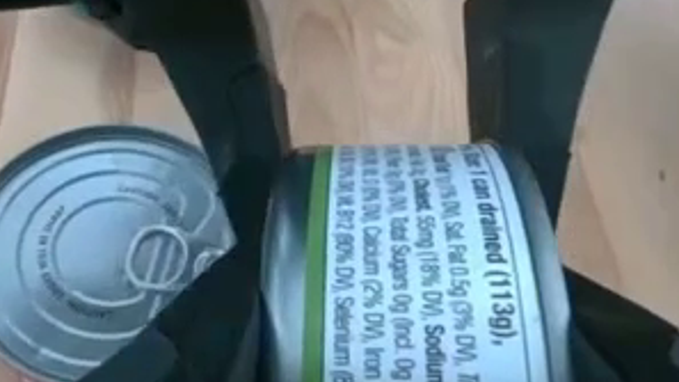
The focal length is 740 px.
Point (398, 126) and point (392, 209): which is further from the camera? point (398, 126)
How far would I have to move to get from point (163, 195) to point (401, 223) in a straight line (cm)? 15.4 centimeters
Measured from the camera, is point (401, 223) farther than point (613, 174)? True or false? false
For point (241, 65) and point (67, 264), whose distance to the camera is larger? point (67, 264)
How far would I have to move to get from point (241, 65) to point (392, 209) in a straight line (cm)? 4.0 centimeters
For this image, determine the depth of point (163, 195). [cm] 23.1 centimeters
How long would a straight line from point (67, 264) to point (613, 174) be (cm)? 22.7 centimeters
